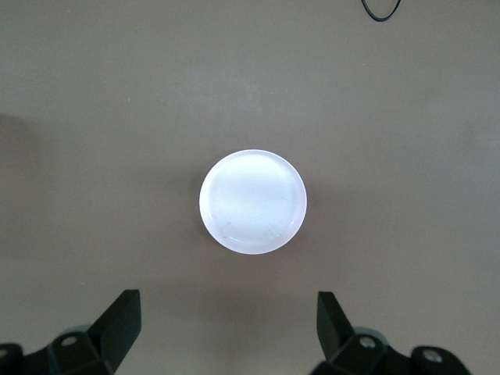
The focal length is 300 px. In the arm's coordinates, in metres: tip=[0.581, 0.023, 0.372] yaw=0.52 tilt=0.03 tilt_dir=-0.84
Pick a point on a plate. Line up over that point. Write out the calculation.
Plate: pixel (252, 194)
Spot straight below the gripper: (242, 192)
Gap right in the picture ~ 0.018 m
Gap up in the picture ~ -0.005 m
Picture right, in the arm's axes = (cos(yaw), sin(yaw)) = (cos(0.52), sin(0.52)) = (0.868, 0.497)
Picture up, in the arm's axes = (-sin(yaw), cos(yaw)) = (-0.497, 0.868)
Move = gap right * picture right + gap up * picture up = 0.018 * (0.868, 0.497) + (-0.005) * (-0.497, 0.868) = (0.018, 0.005) m
Target = tip + move = (0.581, 0.023) + (0.018, 0.005) = (0.599, 0.028) m
Length of the move = sqrt(0.018**2 + 0.005**2) = 0.019 m
Already lined up (within 0.02 m)? 0.019 < 0.02, so yes
